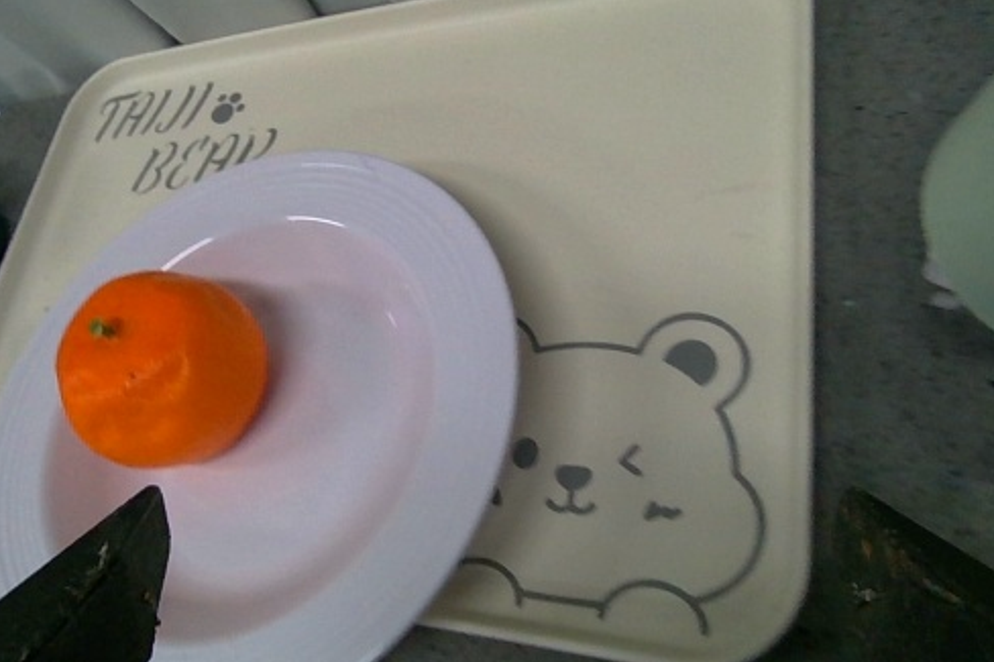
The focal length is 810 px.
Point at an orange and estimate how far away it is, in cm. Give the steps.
Position in the image: (159, 367)
Opposite edges: (56, 368), (267, 368)
Span in the image = 267 − 56 = 211 px
True span ≈ 7.6 cm
Depth = focal length × true span ÷ span in the image = 810 × 7.6 ÷ 211 = 29.2 cm
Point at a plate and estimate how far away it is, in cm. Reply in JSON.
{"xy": [318, 536], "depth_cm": 29.4}
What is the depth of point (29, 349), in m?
0.356
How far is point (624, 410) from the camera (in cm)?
26.7
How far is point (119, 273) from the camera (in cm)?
36.1
